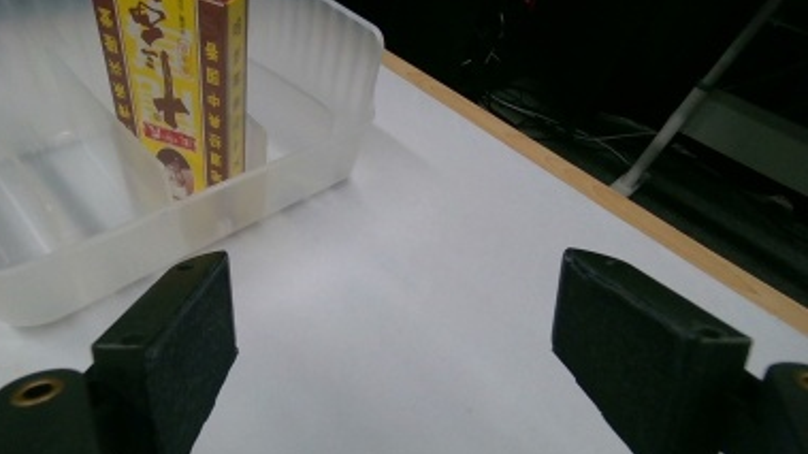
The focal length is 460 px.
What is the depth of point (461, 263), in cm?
28.4
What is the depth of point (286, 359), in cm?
22.0
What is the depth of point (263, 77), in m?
0.273
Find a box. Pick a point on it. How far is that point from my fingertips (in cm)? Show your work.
Where the fingertips would meet: at (391, 280), depth ≈ 11.2 cm
Box: at (171, 30), depth ≈ 18.6 cm
Ahead = object depth - fingertip depth = 18.6 - 11.2 = 7.4 cm
Right of the fingertips ≈ -8.3 cm
Down from the fingertips ≈ -9.6 cm
Straight-line distance = √(ahead² + right² + down²) = √(7.4² + (-8.3)² + (-9.6)²) = 14.7 cm
